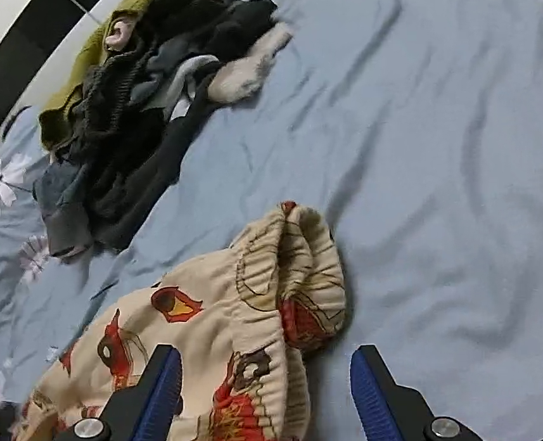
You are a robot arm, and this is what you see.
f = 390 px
Looking at this photo, is pixel (x=435, y=115) or pixel (x=384, y=285) farther from where the picture was taken? Pixel (x=435, y=115).
Need the farther of pixel (x=358, y=136) and pixel (x=93, y=311) from the camera. Pixel (x=93, y=311).
Let me know the depth of pixel (x=186, y=182). Approx. 0.432 metres.
From the viewpoint of this shot, is pixel (x=34, y=73) under 3 metres away? Yes.
